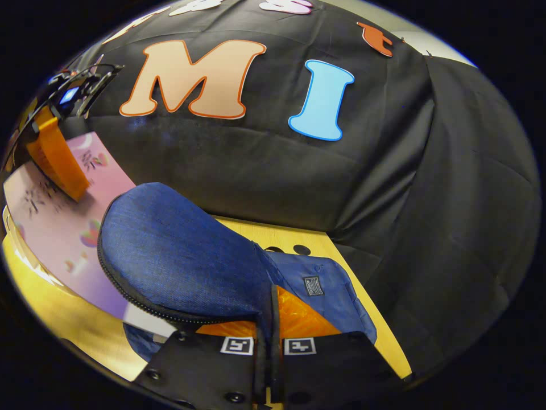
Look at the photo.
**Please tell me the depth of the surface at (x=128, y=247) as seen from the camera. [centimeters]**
7.6

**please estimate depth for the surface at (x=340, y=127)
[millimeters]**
480

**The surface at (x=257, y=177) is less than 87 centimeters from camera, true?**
Yes.

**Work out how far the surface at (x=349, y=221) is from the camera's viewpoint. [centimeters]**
63.0

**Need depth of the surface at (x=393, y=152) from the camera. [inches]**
21.2

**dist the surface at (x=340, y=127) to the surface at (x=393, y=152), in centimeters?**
25.2

